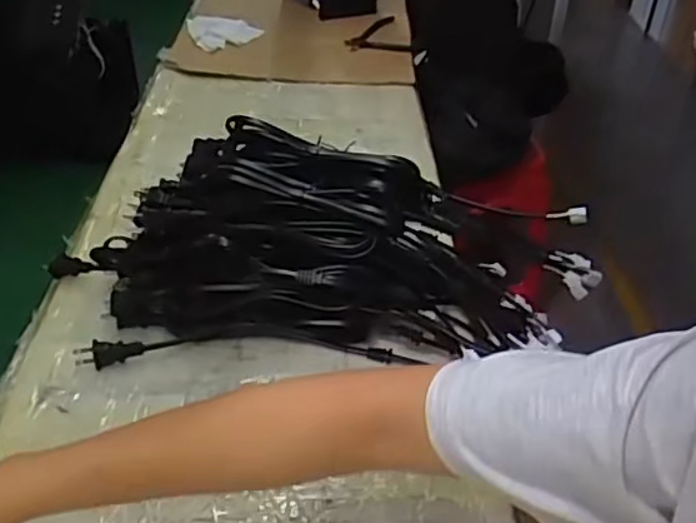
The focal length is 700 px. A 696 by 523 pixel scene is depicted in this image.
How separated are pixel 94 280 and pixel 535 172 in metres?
1.079

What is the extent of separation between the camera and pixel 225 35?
4.029 ft

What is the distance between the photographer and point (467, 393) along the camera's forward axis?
0.389 metres

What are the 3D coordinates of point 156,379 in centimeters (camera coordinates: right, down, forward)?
(-16.7, 10.3, 61.4)

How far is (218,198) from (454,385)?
1.105 feet

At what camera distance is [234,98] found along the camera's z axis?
3.570 ft

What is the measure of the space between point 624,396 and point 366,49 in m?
0.998

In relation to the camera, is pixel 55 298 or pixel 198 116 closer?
pixel 55 298

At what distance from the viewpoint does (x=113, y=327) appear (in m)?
0.653

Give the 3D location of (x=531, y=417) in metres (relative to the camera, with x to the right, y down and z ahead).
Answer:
(0.096, 0.081, 0.365)

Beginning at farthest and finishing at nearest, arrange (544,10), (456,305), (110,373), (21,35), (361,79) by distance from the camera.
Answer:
(544,10) → (361,79) → (21,35) → (456,305) → (110,373)

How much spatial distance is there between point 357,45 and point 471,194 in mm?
446

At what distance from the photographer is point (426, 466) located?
0.422m

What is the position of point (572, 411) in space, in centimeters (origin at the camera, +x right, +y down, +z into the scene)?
(11.3, 7.5, 35.2)

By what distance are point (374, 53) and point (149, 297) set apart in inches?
29.13

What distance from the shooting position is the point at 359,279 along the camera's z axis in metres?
0.619

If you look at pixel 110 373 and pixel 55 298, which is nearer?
pixel 110 373

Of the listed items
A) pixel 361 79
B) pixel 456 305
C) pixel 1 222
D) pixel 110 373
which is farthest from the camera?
pixel 361 79

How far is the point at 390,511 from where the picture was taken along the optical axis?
0.521m

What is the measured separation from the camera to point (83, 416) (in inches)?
22.90

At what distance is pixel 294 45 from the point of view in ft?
3.987

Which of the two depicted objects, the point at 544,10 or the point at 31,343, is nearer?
the point at 31,343

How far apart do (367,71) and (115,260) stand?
0.637 meters
